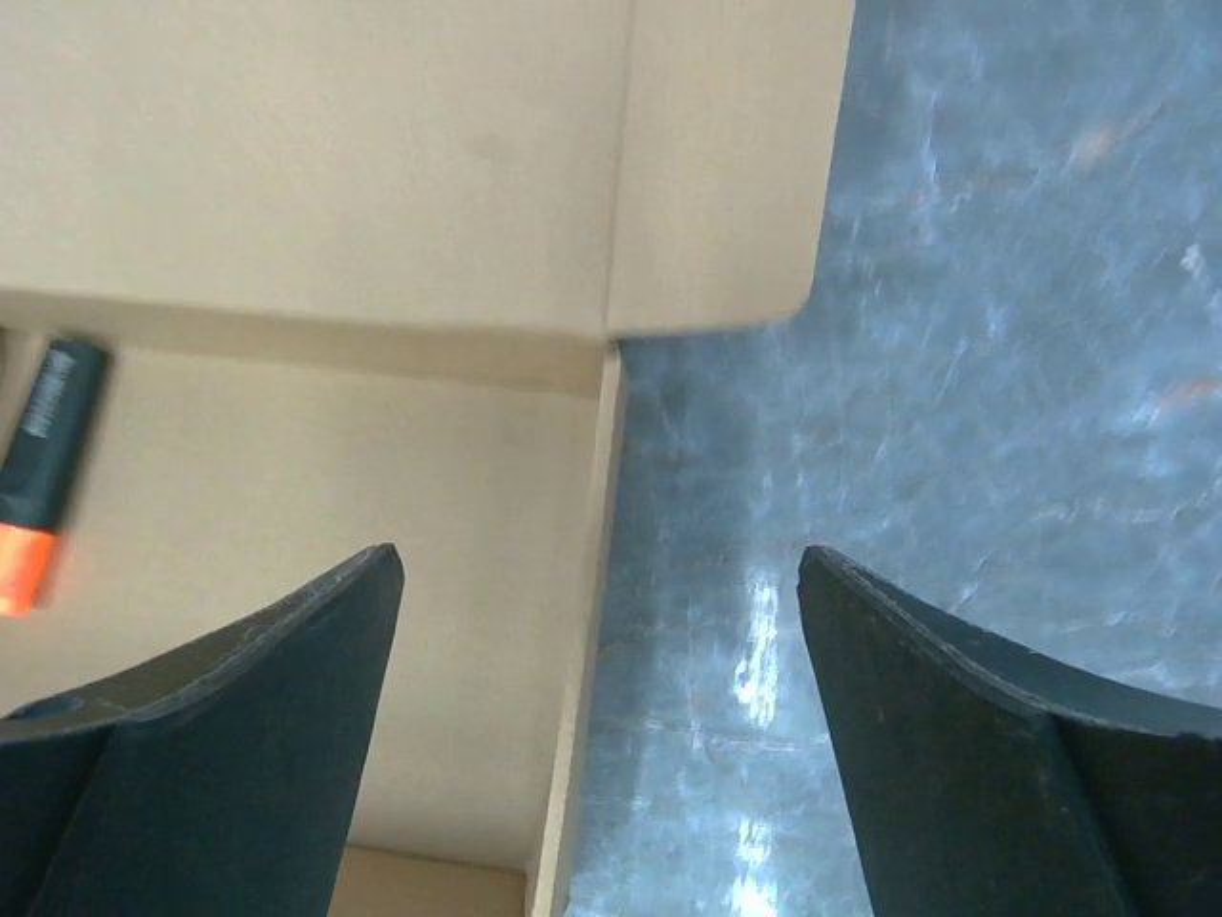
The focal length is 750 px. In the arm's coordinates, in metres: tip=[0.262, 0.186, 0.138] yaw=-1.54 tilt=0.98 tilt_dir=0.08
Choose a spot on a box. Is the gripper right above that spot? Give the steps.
Box: at (363, 237)
Spot straight below the gripper: (627, 555)
Offset right in the image ≈ -0.074 m
Offset up in the image ≈ 0.095 m
Image right, in the arm's axes = (cos(yaw), sin(yaw)) = (cos(-1.54), sin(-1.54)) = (0.031, -1.000)
Image up, in the arm's axes = (-sin(yaw), cos(yaw)) = (1.000, 0.031)
Move = offset right × image right + offset up × image up = -0.074 × (0.031, -1.000) + 0.095 × (1.000, 0.031) = (0.093, 0.077) m
Goal = tip + move = (0.262, 0.186) + (0.093, 0.077) = (0.355, 0.263) m
Length of the move = √(0.093² + 0.077²) = 0.121 m
Lined up (within 0.02 m)? 0.121 ≥ 0.02, so no
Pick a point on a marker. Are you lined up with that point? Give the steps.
Marker: at (52, 428)
Spot straight below the gripper: (627, 555)
Offset right in the image ≈ -0.217 m
Offset up in the image ≈ 0.049 m
Image right, in the arm's axes = (cos(yaw), sin(yaw)) = (cos(-1.54), sin(-1.54)) = (0.031, -1.000)
Image up, in the arm's axes = (-sin(yaw), cos(yaw)) = (1.000, 0.031)
Move = offset right × image right + offset up × image up = -0.217 × (0.031, -1.000) + 0.049 × (1.000, 0.031) = (0.042, 0.219) m
Goal = tip + move = (0.262, 0.186) + (0.042, 0.219) = (0.304, 0.405) m
Length of the move = √(0.042² + 0.219²) = 0.223 m
Lined up (within 0.02 m)? 0.223 ≥ 0.02, so no
